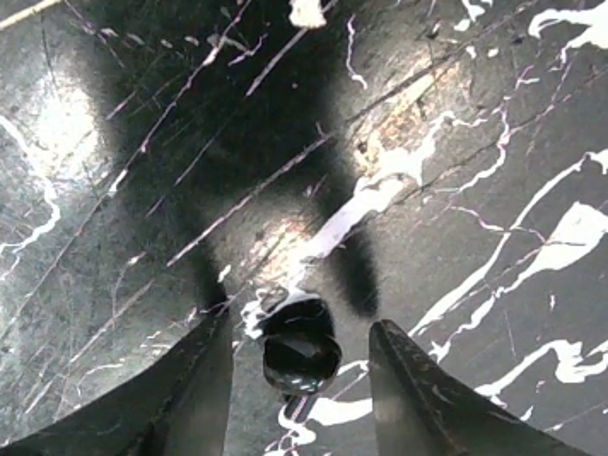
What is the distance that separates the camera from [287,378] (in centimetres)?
14.7

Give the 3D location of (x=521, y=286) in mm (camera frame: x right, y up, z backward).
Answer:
(51, -14, -156)

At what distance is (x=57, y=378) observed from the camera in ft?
0.500

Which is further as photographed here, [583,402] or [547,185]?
[583,402]

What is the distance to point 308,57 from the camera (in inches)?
4.67

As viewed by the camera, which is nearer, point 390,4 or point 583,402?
point 390,4

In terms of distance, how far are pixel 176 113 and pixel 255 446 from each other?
9.6cm

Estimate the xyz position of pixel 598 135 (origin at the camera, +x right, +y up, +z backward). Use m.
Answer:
(0.060, 0.019, -0.136)

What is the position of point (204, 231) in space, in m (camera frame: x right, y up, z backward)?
(-0.020, -0.001, -0.136)

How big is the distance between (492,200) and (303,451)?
0.086 meters

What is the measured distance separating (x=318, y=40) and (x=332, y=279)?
0.176 feet

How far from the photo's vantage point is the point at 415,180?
0.445 feet

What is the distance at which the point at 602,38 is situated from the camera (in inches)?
4.88

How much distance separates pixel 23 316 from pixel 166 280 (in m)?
0.032

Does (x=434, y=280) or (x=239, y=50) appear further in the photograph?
(x=434, y=280)

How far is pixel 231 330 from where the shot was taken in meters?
0.147

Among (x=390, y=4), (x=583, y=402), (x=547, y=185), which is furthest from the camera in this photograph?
(x=583, y=402)

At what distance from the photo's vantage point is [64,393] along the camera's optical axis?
156mm

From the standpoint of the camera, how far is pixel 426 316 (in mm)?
157

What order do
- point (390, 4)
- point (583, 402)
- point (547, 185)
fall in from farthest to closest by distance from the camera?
point (583, 402) > point (547, 185) > point (390, 4)

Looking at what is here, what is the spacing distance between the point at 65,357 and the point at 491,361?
0.103 metres

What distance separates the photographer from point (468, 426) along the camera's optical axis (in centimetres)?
8.3

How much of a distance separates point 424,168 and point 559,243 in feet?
0.132
